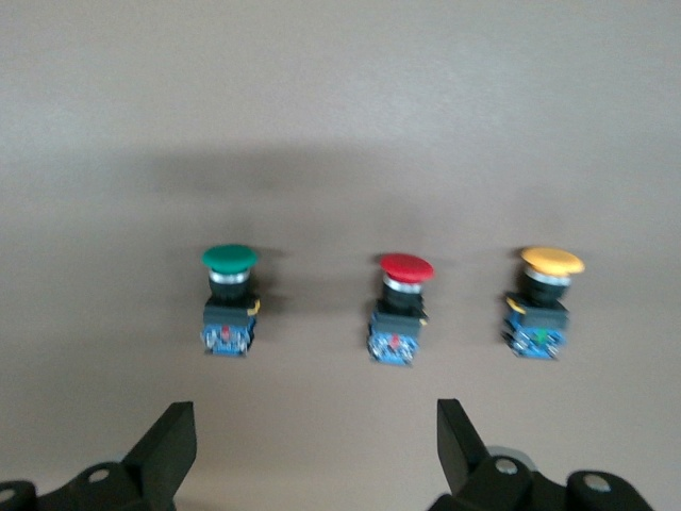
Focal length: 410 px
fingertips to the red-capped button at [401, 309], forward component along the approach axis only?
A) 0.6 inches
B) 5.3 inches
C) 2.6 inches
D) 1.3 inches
B
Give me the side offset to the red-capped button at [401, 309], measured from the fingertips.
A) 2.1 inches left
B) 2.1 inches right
B
